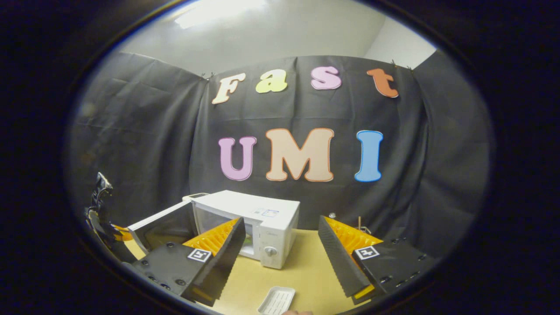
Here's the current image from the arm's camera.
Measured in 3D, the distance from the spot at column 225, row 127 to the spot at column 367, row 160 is nine hundred forty-seven millimetres.
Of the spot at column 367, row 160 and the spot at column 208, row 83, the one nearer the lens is the spot at column 367, row 160.
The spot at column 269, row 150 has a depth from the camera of eight hundred twenty-three millimetres.
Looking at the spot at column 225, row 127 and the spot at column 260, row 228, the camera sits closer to the spot at column 260, row 228.
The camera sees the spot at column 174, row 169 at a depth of seven hundred ninety-five millimetres.
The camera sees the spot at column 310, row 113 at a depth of seven hundred seventy-six millimetres.
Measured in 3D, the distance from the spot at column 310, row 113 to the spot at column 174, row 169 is one thousand twenty-one millimetres.
